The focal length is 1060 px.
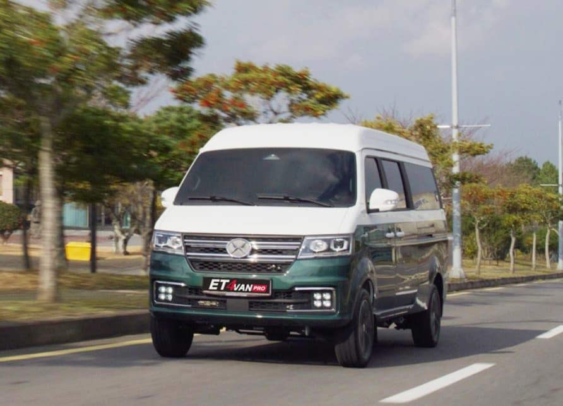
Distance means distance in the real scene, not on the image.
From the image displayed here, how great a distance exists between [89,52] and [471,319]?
24.9 ft

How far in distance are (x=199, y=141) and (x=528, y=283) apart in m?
21.4

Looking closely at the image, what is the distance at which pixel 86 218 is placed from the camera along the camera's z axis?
61.8 meters

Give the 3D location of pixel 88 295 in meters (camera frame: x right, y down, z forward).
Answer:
(-2.88, 1.39, 15.80)

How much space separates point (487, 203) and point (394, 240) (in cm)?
3967

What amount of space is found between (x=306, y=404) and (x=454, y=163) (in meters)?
25.0

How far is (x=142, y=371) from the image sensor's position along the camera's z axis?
858 cm

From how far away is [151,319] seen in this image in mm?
9273

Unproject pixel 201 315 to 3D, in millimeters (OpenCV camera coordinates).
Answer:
(-657, 924, 8703)

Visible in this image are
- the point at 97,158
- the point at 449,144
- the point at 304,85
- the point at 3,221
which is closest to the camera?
the point at 97,158

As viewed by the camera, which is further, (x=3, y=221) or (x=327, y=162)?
(x=3, y=221)

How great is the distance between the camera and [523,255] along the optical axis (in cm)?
7925

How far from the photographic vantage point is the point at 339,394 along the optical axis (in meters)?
7.61

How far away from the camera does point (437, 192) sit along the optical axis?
1280 centimetres

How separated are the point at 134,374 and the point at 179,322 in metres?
0.95

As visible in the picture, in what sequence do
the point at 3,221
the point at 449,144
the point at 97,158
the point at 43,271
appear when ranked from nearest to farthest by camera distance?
the point at 43,271, the point at 97,158, the point at 449,144, the point at 3,221

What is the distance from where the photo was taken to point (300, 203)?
356 inches

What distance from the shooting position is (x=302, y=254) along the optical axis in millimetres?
8531

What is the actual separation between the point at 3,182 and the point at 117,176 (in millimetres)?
46711

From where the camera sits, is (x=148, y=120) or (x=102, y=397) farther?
(x=148, y=120)

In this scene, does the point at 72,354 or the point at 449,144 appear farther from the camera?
the point at 449,144

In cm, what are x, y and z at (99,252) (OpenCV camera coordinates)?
(-814, 220, 4731)

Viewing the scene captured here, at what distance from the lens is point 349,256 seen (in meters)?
8.62
